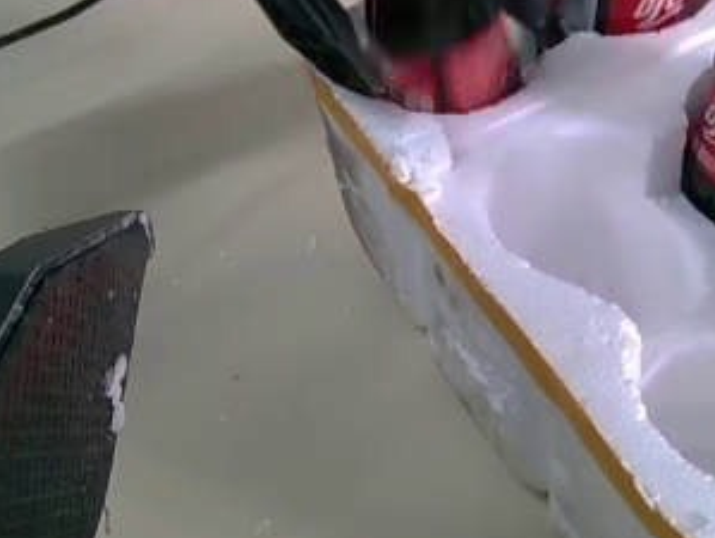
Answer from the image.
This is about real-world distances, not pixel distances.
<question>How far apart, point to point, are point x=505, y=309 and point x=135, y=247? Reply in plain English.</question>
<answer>About 18.1 cm apart.</answer>
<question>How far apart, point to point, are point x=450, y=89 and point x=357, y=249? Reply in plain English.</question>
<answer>About 10.7 cm apart.</answer>
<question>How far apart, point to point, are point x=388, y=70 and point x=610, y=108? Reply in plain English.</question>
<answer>About 7.7 cm apart.</answer>
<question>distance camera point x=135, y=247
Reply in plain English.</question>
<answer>Its depth is about 9.2 cm.</answer>
